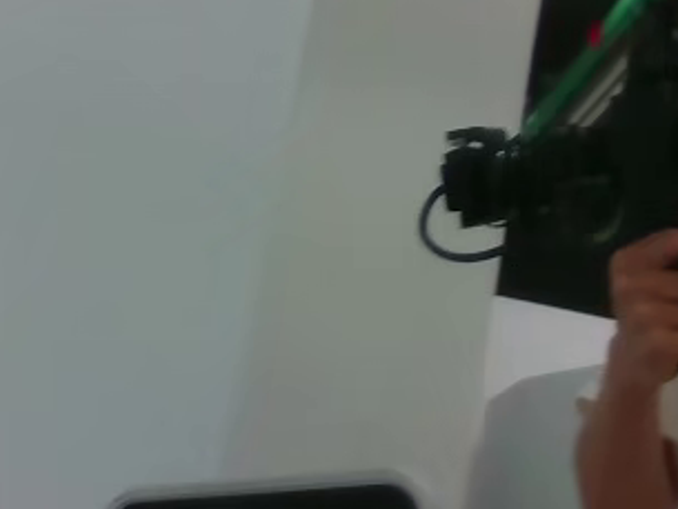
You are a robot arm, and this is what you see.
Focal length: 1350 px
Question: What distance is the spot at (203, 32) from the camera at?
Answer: Its depth is about 2.9 feet.

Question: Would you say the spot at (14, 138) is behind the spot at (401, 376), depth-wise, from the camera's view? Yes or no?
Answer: No.

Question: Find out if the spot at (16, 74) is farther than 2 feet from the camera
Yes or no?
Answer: Yes.

